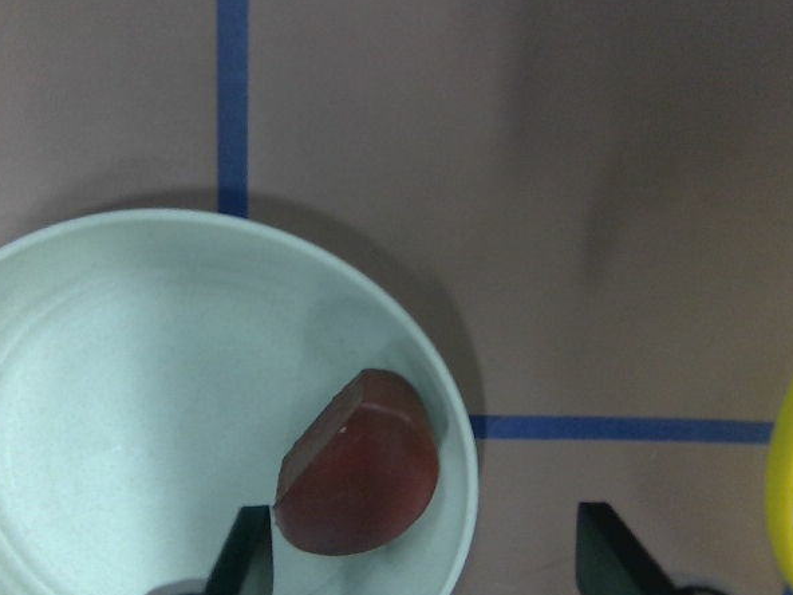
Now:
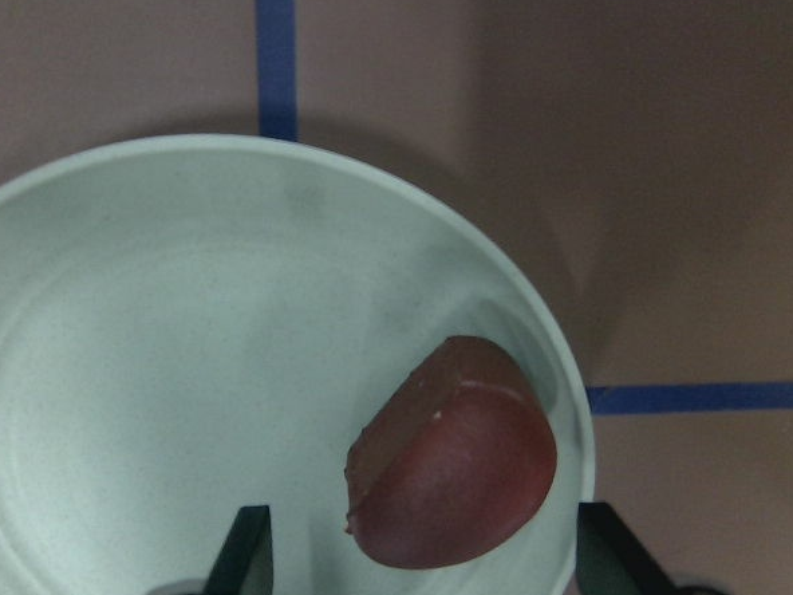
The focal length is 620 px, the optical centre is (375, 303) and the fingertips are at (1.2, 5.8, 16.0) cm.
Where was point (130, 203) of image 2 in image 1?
[112, 255]
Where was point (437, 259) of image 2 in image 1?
[353, 307]
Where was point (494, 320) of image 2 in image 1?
[401, 358]
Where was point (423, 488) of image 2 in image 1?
[332, 488]
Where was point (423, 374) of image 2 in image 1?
[340, 398]
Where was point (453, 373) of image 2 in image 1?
[358, 397]
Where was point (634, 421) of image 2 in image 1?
[521, 445]
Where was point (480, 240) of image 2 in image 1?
[381, 295]
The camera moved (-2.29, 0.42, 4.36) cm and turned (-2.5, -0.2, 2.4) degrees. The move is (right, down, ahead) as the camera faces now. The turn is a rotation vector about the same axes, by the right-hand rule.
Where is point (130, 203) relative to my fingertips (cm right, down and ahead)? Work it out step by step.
Match in image 1: (112, 255)
Lens distortion: small
With the camera's turn undone = (112, 255) rotated by (2.5, 0.2, -2.4) degrees = (111, 239)
Shift in y = 239 − 203 = 36 px
Pixels from centre = 239 − 303 = -64 px
Depth = (focal length × move down − pixels from centre × move ahead) / shift = (620 × 0.42 − (-64) × 4.36) / 36 = (260.4 − (-279.04)) / 36 = 539.44 / 36 = 15.0 cm
Right of the camera = (x − centre x) × depth / focal length = (130 − 375) × 15.0 / 620 = -5.9 cm
Down from the camera = (y − centre y) × depth / focal length = (203 − 303) × 15.0 / 620 = -2.4 cm
Offset = (right, down, depth) − fingertips = (-5.9, -2.4, 15.0) − (1.2, 5.8, 16.0) = (-7.1, -8.2, -1.0) cm
If I closed now, would that point be between the fingertips? no
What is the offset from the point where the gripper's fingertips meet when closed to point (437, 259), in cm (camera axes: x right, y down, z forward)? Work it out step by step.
Match in image 1: (353, 307)
Lens distortion: small
With the camera's turn undone = (353, 307) rotated by (2.5, 0.2, -2.4) degrees = (355, 281)
Shift in x = 355 − 437 = -82 px
Pixels from centre = 355 − 375 = -20 px
Depth = (focal length × move right − pixels from centre × move ahead) / shift = (620 × (-2.29) − (-20) × 4.36) / (-82) = (-1419.8 − (-87.2)) / (-82) = -1332.6 / (-82) = 16.3 cm
Right of the camera = (x − centre x) × depth / focal length = (437 − 375) × 16.3 / 620 = 1.6 cm
Down from the camera = (y − centre y) × depth / focal length = (259 − 303) × 16.3 / 620 = -1.2 cm
Offset = (right, down, depth) − fingertips = (1.6, -1.2, 16.3) − (1.2, 5.8, 16.0) = (0.4, -7.0, 0.3) cm
If I closed now, would that point be between the fingertips? no
